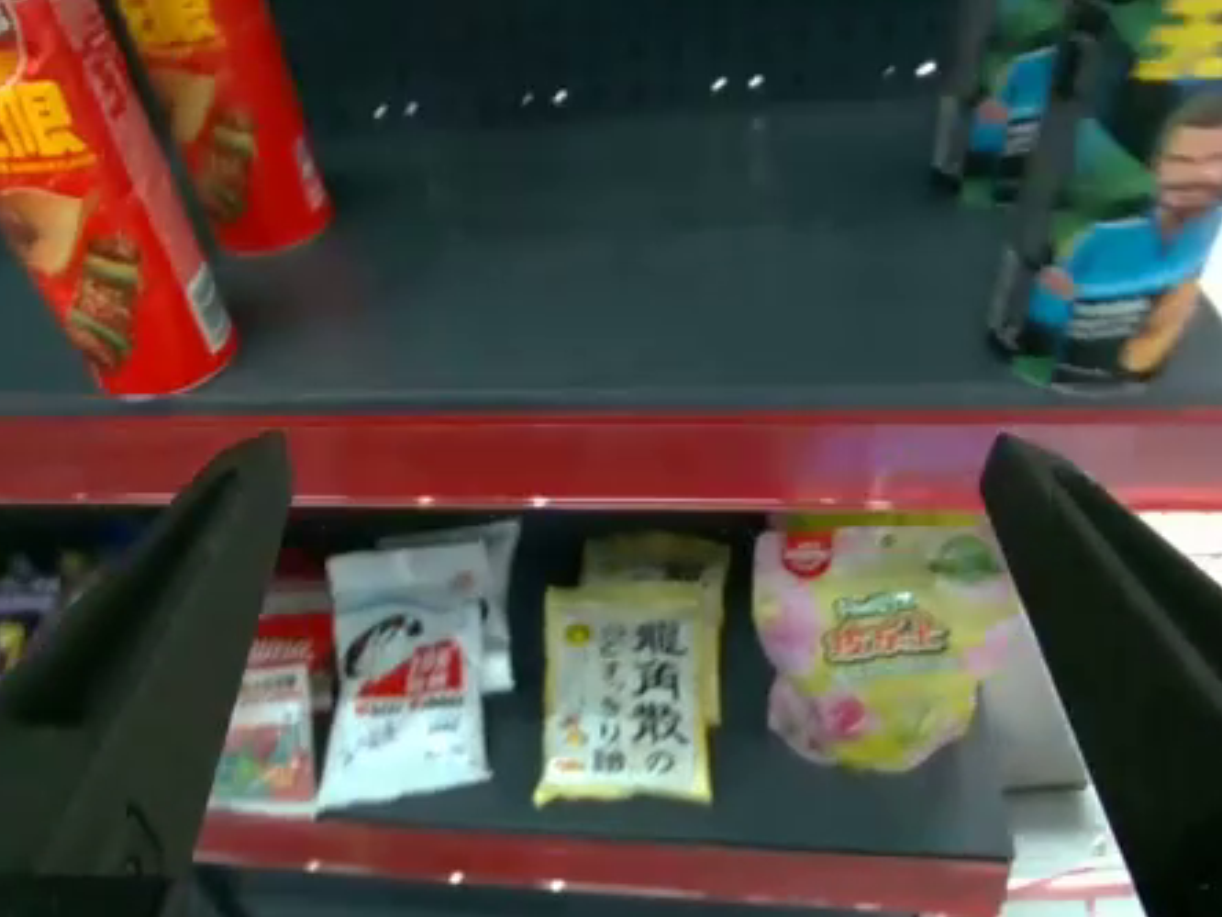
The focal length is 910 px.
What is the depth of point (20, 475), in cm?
41.1
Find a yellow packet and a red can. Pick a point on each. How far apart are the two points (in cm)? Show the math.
Yellow packet: at (626, 631), depth ≈ 74.1 cm
Red can: at (202, 37), depth ≈ 41.3 cm
Gap across the image ≈ 39.0 cm
Depth gap = 74.1 - 41.3 = 32.8 cm
Straight-line distance = √(gap across the image² + depth gap²) = √(39.0² + 32.8²) = 51.0 cm
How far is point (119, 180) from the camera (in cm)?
33.4
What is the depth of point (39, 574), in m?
0.903
